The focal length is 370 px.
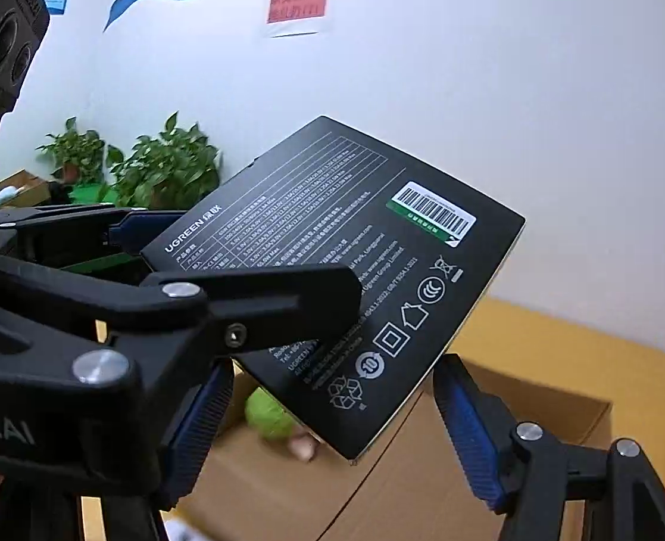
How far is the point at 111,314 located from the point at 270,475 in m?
0.36

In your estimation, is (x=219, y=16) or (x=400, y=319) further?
(x=219, y=16)

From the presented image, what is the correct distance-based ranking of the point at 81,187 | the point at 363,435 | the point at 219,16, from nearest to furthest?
1. the point at 363,435
2. the point at 219,16
3. the point at 81,187

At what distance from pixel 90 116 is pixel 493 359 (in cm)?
242.8

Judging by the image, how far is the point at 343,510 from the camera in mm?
318

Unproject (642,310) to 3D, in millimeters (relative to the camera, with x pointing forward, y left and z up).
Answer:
(656, -758, -108)

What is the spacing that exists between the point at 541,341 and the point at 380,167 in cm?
72.5

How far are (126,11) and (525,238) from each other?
84.81 inches

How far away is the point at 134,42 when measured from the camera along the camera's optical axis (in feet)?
4.55

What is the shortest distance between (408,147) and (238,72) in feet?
2.21

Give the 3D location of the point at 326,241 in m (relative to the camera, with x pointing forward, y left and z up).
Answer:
(0.114, 0.002, 0.009)

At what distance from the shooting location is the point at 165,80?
4.308 ft

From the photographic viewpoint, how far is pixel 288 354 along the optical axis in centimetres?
9.6

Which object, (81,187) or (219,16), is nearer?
(219,16)

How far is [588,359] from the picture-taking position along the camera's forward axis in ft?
2.01

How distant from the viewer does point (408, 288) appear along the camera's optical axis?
0.336ft

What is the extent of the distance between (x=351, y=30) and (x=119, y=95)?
1395 millimetres

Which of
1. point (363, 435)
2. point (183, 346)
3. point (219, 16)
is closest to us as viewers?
point (183, 346)

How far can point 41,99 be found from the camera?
4.884ft

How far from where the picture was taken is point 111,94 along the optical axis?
1594 mm

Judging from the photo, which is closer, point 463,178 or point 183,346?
point 183,346

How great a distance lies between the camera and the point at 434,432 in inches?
16.88

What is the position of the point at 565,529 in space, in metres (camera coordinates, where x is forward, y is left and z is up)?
(0.267, -0.258, -0.291)
